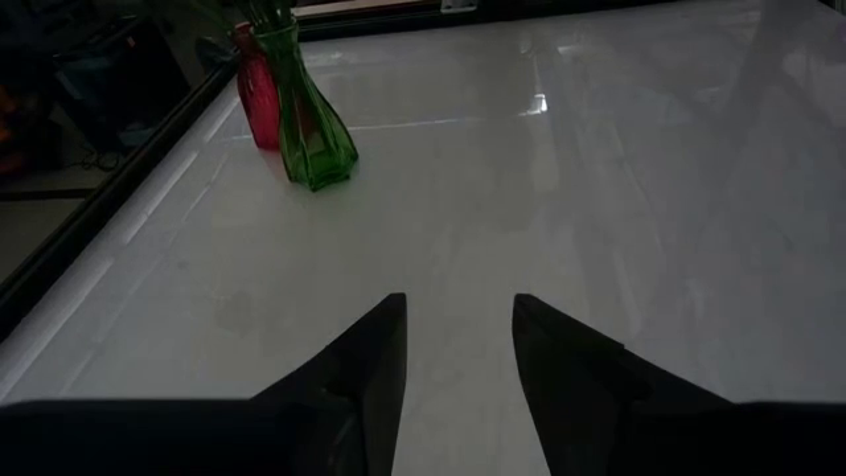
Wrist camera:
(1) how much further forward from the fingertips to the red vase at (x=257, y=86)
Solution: 0.301 m
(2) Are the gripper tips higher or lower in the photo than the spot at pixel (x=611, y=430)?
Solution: Higher
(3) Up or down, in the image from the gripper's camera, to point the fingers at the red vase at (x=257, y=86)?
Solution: Up
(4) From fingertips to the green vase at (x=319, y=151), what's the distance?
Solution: 0.274 m
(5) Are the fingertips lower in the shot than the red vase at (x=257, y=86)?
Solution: Yes
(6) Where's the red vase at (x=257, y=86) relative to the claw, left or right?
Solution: Left
